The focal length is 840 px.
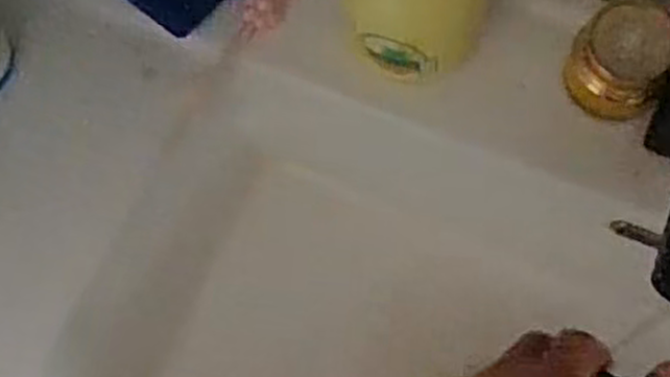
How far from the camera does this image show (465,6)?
0.474 meters

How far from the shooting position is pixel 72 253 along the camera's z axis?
51.8cm

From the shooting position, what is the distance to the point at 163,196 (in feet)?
1.784

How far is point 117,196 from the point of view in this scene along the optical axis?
1.718 feet

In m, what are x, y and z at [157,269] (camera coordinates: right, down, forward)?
(-0.113, 0.052, 0.559)

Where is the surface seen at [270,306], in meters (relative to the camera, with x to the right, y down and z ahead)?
(-0.045, 0.084, 0.618)

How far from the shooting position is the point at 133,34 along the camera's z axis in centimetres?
52.1

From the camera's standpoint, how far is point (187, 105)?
53.0 centimetres

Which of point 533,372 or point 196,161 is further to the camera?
point 196,161

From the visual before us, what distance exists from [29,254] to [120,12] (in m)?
0.152

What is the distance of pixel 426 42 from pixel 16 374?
0.299 meters

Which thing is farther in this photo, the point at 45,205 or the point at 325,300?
the point at 325,300

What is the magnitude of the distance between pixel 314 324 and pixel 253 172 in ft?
0.434

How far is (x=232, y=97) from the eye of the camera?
1.789ft

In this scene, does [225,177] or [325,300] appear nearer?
[225,177]

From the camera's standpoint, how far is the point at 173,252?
563 millimetres

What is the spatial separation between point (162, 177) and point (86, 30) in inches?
3.86

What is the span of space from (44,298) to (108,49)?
15.0cm

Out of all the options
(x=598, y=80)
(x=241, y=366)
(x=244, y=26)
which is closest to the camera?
(x=598, y=80)

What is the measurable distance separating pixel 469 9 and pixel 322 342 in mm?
287

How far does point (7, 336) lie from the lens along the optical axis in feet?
1.664

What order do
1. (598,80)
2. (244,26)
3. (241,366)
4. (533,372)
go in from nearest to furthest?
(533,372) → (598,80) → (244,26) → (241,366)

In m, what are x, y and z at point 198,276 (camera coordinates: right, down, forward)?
(-0.090, 0.058, 0.581)
